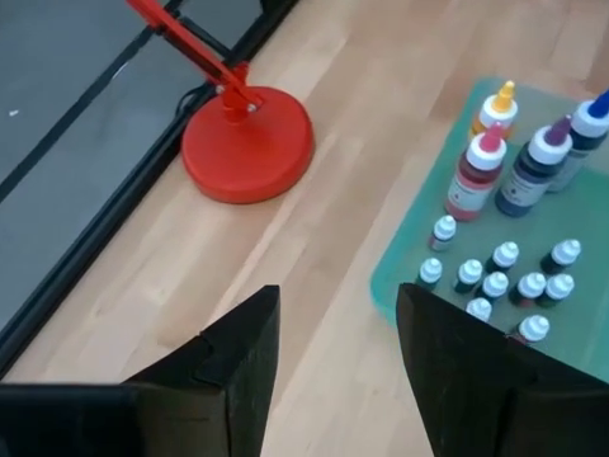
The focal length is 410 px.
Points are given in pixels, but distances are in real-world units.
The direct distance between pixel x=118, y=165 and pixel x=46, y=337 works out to 53 inches.
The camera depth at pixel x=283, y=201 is 17 inches.
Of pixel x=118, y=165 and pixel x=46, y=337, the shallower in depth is pixel x=46, y=337.
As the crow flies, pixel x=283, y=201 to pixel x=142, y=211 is 6 inches.
